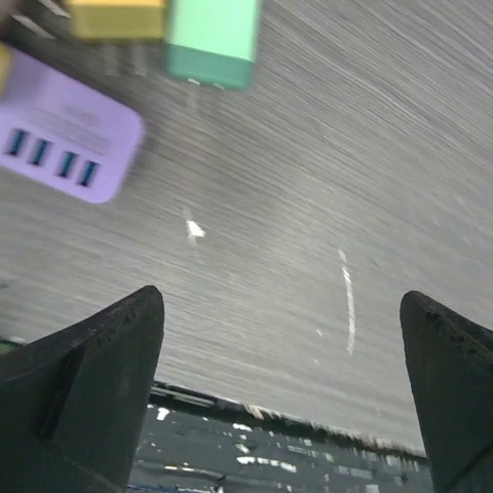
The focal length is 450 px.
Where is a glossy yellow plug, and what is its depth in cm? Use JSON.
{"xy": [122, 25], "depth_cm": 19.7}
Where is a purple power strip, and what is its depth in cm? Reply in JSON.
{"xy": [59, 134], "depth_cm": 19.9}
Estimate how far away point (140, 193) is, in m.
0.246
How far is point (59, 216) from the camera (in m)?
0.237
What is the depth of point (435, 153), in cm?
29.4
